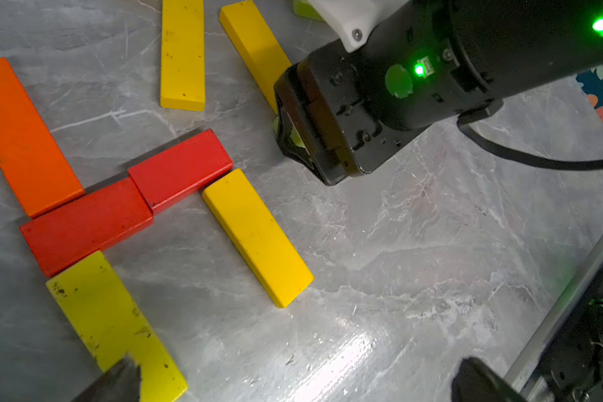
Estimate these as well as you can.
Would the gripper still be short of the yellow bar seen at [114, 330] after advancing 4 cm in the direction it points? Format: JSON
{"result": true}
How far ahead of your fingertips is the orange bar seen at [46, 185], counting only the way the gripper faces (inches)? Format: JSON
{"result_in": 4.0}
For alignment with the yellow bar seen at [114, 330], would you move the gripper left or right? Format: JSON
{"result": "left"}
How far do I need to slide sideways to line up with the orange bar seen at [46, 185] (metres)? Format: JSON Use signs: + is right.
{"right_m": -0.145}
